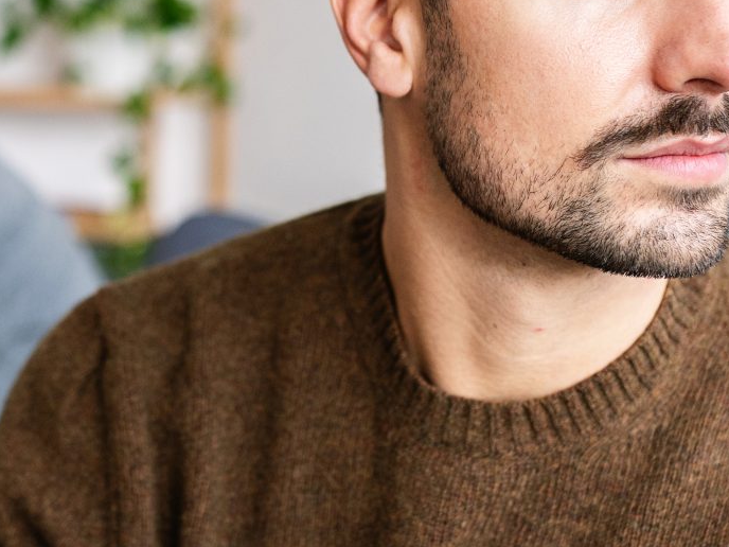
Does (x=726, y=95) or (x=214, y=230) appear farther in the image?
(x=214, y=230)

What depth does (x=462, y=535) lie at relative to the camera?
1033 mm

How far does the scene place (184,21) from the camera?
125 inches

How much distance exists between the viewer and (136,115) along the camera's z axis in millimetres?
3218

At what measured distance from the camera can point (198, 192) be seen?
140 inches

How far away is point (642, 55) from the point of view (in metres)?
0.93

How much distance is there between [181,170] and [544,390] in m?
2.57

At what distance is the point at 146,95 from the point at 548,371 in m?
2.28

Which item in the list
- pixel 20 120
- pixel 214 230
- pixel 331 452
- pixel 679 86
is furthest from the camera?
pixel 20 120

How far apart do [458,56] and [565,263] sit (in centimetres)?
13

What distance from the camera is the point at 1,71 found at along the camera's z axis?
336cm

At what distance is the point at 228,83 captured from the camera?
3.29 m

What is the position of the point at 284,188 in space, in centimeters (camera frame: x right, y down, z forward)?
(-13, -14, 299)

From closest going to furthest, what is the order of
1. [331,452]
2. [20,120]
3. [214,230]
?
[331,452] → [214,230] → [20,120]

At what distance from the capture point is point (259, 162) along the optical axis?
10.6 feet

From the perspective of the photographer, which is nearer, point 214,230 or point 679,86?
point 679,86

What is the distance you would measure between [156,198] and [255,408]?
2.46m

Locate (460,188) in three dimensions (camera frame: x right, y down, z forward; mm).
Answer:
(53, -47, 995)

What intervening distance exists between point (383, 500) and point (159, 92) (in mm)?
2313

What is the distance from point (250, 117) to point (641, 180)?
2375mm

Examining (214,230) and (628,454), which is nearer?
(628,454)

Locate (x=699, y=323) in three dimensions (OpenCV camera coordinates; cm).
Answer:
(19, 3, 104)

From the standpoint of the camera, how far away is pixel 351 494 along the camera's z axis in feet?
3.55
